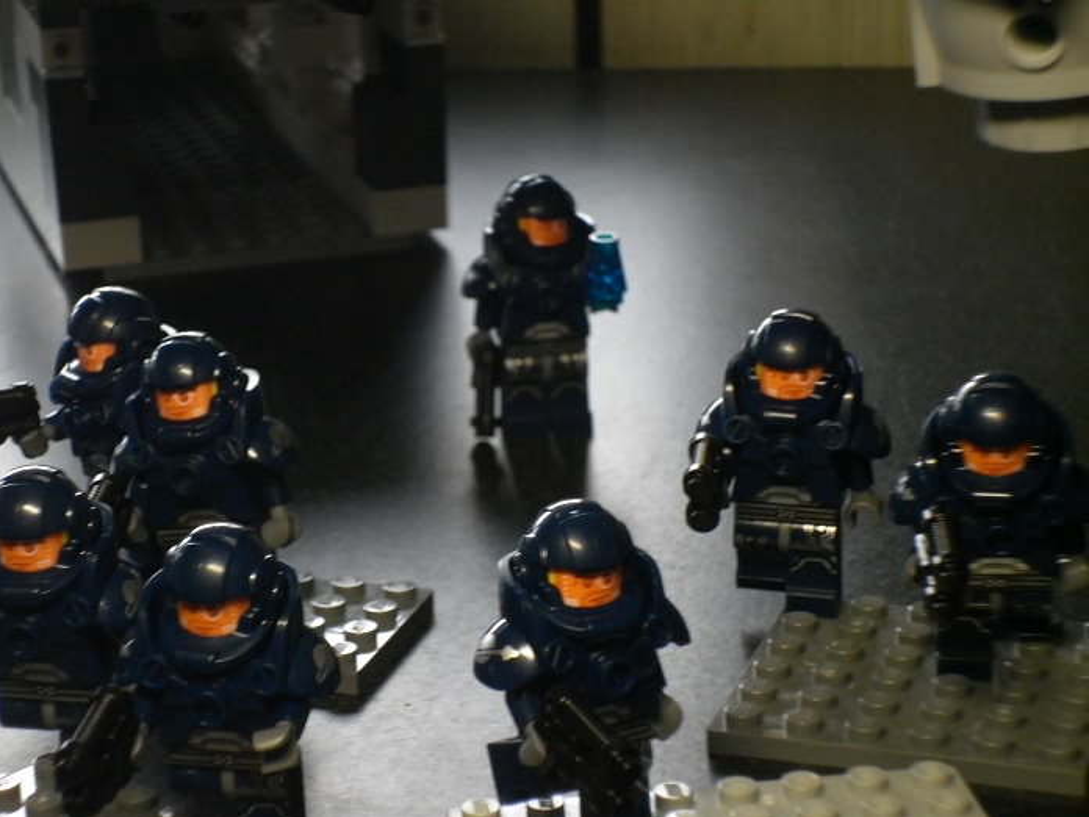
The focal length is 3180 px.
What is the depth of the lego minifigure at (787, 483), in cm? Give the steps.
Endpoints: (837, 336), (737, 585)
True size ≈ 3.7 cm
Size in pixels = √((837 - 737)² + (585 - 336)²) = 268 px
Distance = focal length × true size / size in pixels = 3180 × 3.7 / 268 = 43.9 cm
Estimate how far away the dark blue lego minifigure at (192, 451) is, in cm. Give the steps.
Endpoints: (158, 345), (158, 565)
True size ≈ 3.0 cm
Size in pixels = 565 - 345 = 220 px
Distance = focal length × true size / size in pixels = 3180 × 3.0 / 220 = 43.4 cm
